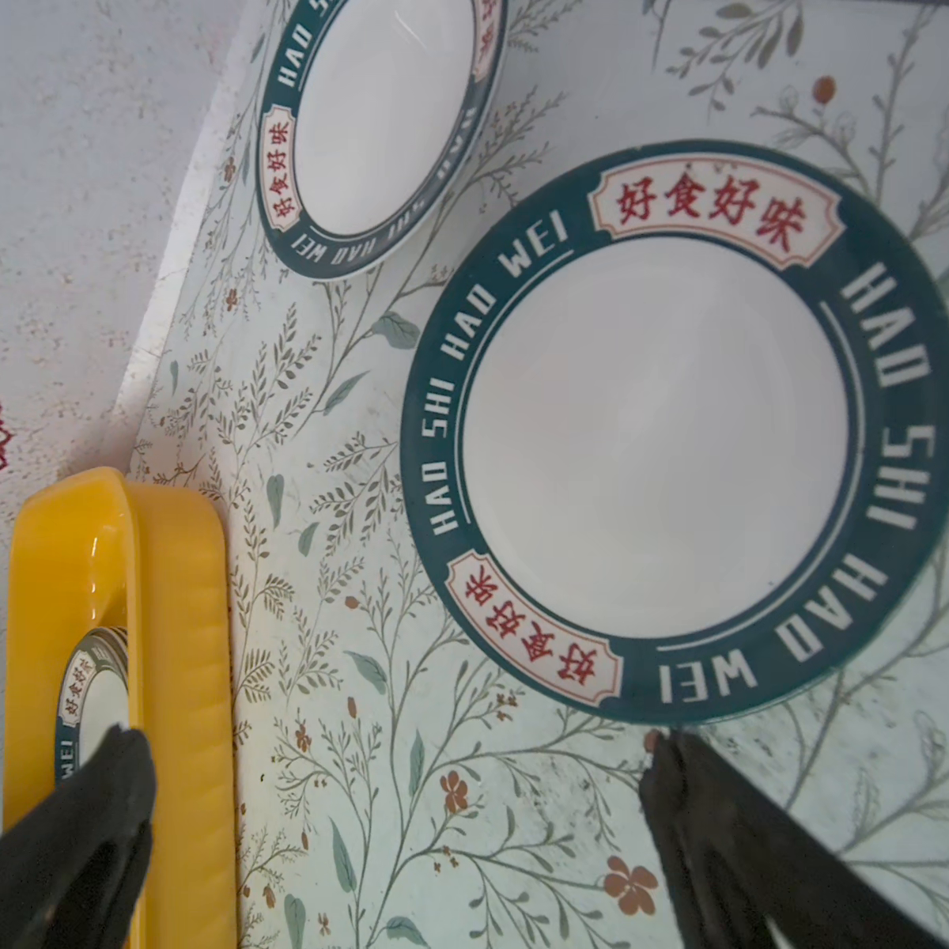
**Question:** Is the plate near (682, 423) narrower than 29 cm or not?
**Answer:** yes

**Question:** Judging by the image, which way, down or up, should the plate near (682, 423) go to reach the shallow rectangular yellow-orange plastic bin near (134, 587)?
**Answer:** down

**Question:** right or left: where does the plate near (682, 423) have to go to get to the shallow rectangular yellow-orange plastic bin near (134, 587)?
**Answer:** left

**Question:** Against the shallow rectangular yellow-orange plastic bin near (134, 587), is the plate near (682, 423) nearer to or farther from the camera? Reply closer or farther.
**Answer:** closer

